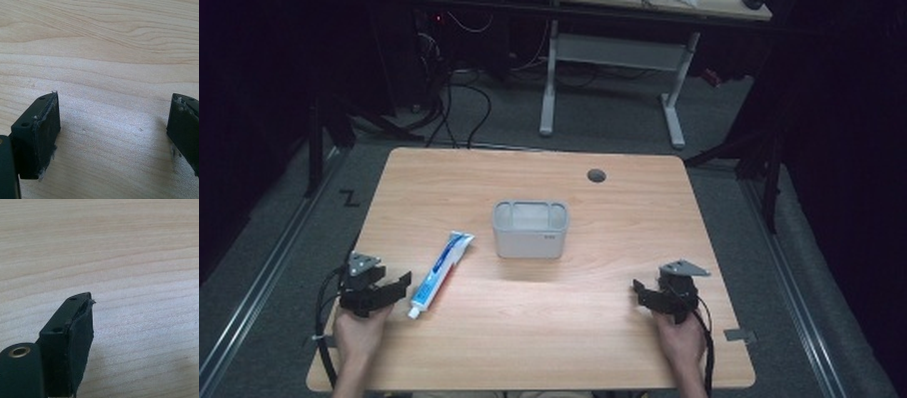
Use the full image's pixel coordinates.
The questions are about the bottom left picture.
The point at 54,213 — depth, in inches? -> 6.9 in.
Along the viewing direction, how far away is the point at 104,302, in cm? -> 13.4 cm.
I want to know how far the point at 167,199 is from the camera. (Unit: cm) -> 17.9 cm.
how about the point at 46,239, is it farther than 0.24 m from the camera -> No.
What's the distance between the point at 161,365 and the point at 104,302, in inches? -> 1.9 in.
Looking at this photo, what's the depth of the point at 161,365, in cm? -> 11.3 cm.
